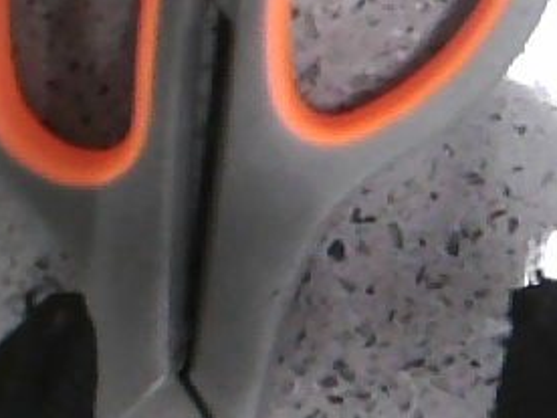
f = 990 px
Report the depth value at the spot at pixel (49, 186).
0.138 m
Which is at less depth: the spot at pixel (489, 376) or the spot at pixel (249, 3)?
the spot at pixel (249, 3)
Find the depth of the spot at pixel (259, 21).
0.128 m
